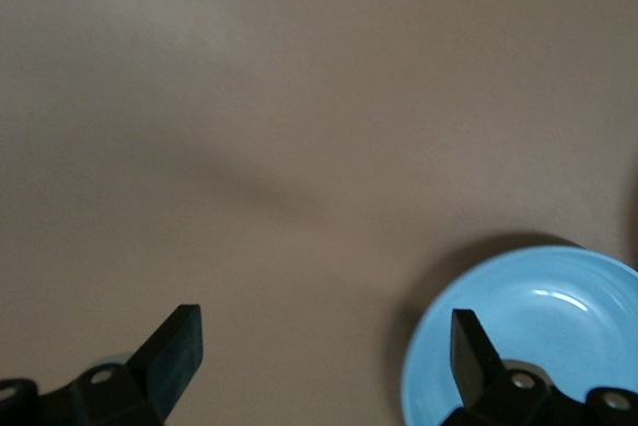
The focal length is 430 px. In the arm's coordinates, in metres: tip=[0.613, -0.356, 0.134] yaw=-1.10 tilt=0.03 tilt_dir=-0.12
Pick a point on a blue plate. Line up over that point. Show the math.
Blue plate: pixel (570, 311)
Where the gripper would land: (335, 243)
Error right in the image ≈ 0.168 m
Error up in the image ≈ -0.052 m
Image right, in the arm's axes = (cos(yaw), sin(yaw)) = (cos(-1.10), sin(-1.10)) = (0.454, -0.891)
Image up, in the arm's axes = (-sin(yaw), cos(yaw)) = (0.891, 0.454)
Move = error right × image right + error up × image up = 0.168 × (0.454, -0.891) + (-0.052) × (0.891, 0.454) = (0.030, -0.173) m
Goal = tip + move = (0.613, -0.356) + (0.030, -0.173) = (0.643, -0.529) m
Length of the move = √(0.030² + (-0.173)²) = 0.176 m
Lined up before moving (within 0.02 m)? 0.176 ≥ 0.02, so no
